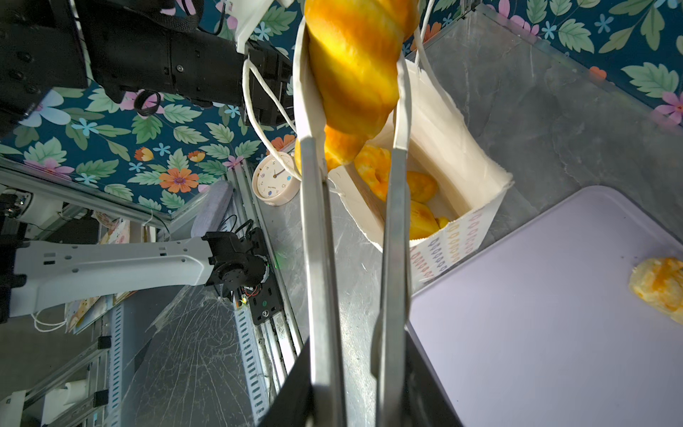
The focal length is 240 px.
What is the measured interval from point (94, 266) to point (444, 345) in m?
0.492

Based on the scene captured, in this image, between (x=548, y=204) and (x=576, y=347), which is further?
(x=548, y=204)

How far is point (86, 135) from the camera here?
489 millimetres

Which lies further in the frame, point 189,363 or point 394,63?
point 189,363

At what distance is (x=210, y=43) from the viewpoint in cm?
21.8

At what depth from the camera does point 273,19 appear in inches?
19.14

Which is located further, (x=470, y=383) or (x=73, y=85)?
(x=470, y=383)

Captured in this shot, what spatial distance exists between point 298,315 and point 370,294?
0.514ft

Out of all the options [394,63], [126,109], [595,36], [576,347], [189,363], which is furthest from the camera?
[189,363]

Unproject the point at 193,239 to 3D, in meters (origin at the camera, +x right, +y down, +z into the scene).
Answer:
(-0.278, 0.053, 0.405)

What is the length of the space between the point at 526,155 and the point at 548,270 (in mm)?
194

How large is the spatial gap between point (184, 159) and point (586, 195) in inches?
33.63

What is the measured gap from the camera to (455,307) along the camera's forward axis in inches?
15.58

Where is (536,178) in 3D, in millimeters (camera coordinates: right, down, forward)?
(314, -46, 421)

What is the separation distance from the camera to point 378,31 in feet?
0.331

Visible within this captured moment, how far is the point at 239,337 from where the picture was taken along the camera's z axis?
509 mm

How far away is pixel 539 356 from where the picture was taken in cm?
34.1

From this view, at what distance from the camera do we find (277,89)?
24.5 centimetres

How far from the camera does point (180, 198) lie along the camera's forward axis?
69.7cm

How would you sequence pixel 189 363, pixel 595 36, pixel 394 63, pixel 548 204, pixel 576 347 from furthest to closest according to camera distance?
pixel 189 363
pixel 595 36
pixel 548 204
pixel 576 347
pixel 394 63

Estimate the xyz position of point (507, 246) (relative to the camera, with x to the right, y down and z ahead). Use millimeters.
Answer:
(248, 63, 398)

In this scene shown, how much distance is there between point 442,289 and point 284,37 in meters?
0.574

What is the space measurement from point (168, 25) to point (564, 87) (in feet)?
2.009
